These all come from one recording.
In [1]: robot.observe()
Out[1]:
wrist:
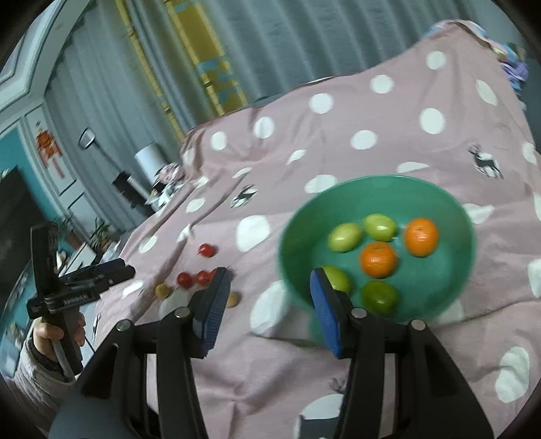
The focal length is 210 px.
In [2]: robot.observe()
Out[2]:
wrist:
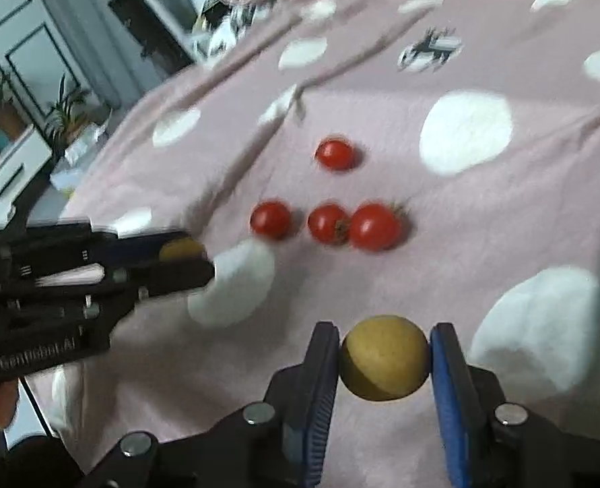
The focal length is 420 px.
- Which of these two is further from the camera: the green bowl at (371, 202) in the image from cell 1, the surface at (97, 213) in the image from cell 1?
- the surface at (97, 213) in the image from cell 1
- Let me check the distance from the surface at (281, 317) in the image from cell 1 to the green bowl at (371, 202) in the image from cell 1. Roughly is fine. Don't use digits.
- nineteen centimetres
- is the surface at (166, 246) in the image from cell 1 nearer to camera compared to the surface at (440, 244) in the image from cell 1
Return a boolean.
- false
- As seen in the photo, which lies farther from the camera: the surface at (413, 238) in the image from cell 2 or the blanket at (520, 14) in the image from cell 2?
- the blanket at (520, 14) in the image from cell 2
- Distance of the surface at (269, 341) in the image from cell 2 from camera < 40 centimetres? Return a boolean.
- true
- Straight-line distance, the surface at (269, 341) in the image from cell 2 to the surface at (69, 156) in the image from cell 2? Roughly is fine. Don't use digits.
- one hundred two centimetres
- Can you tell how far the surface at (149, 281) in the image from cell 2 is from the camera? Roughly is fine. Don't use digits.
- eighteen centimetres
